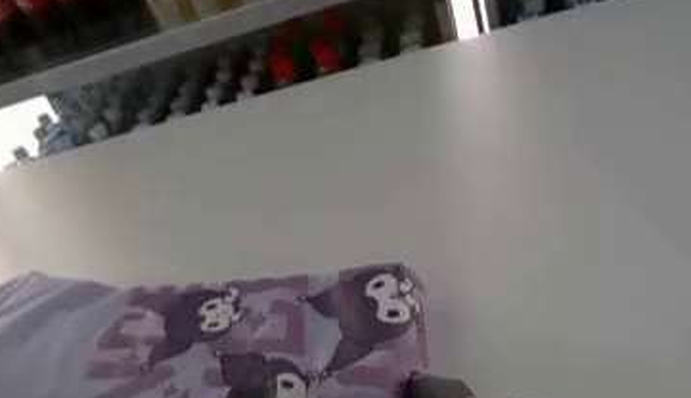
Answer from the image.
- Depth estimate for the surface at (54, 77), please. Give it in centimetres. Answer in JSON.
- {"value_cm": 108.5}
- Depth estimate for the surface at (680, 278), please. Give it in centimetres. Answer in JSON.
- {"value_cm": 24.6}
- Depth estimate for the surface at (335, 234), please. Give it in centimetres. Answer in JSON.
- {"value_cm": 33.9}
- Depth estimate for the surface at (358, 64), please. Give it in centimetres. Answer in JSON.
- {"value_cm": 109.3}
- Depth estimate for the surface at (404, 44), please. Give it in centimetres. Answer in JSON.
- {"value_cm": 106.9}
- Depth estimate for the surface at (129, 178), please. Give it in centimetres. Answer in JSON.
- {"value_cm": 47.1}
